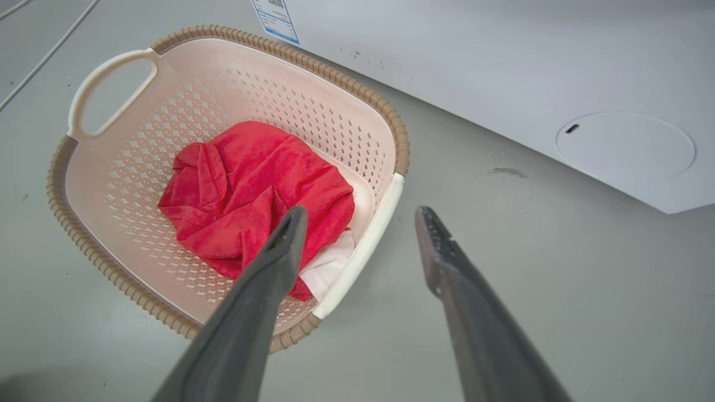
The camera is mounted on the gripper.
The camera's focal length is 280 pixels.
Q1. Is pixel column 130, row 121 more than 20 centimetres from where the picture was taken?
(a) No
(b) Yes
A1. (b)

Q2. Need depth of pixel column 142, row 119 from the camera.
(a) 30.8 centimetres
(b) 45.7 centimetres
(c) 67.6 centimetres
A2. (a)

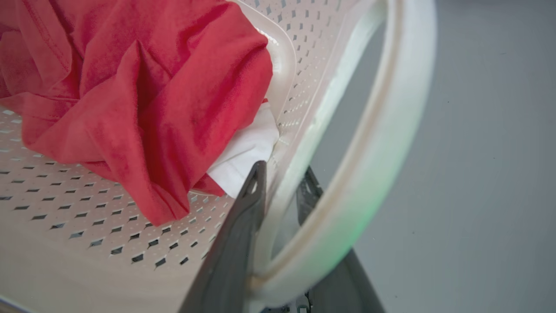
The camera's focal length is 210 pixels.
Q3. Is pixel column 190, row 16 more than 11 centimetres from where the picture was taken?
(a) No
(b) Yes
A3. (b)

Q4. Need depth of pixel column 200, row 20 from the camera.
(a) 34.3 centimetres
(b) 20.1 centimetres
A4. (b)

